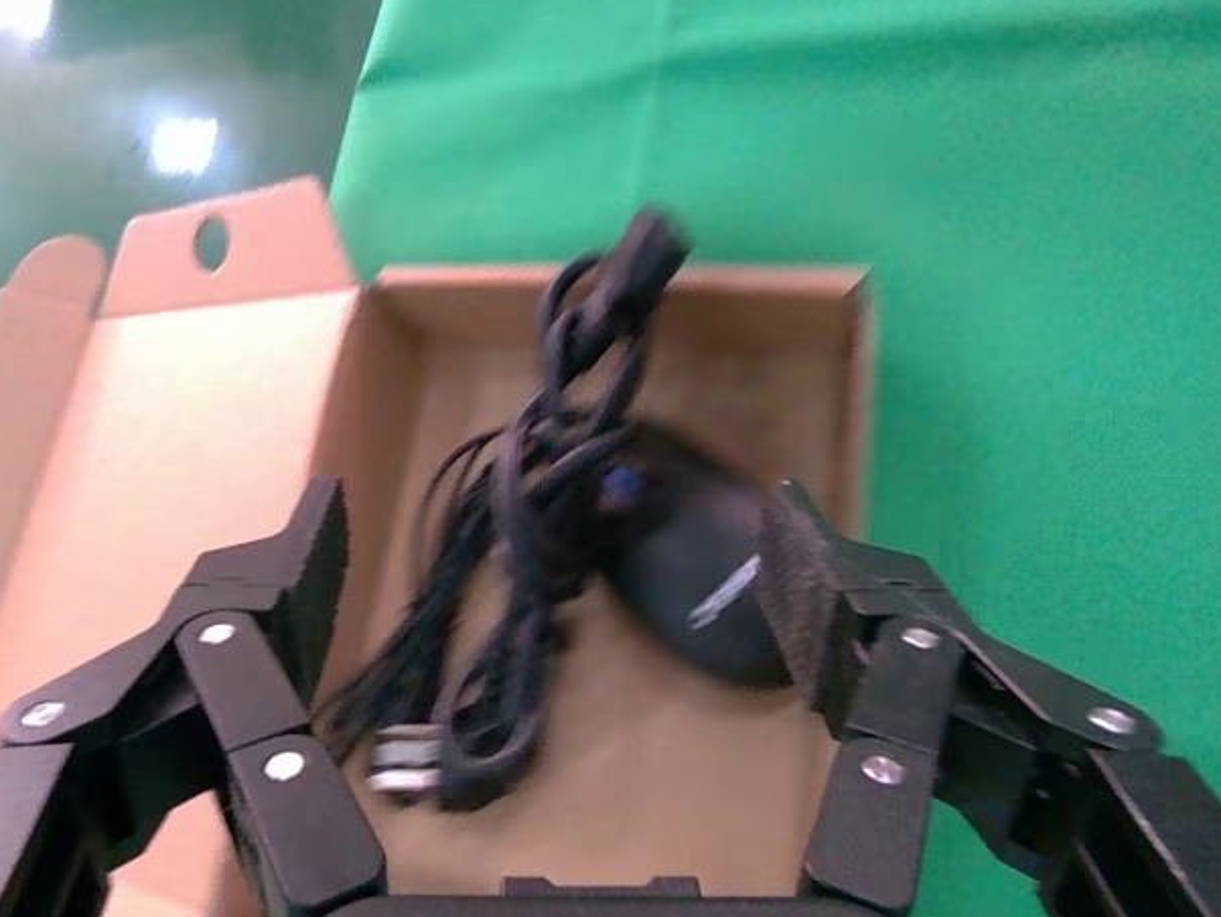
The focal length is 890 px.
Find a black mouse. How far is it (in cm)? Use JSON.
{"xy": [676, 560], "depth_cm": 28.4}
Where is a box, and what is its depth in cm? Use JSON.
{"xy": [181, 384], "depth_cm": 38.9}
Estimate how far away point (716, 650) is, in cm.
27.7
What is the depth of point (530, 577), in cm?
28.6
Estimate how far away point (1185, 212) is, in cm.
29.6
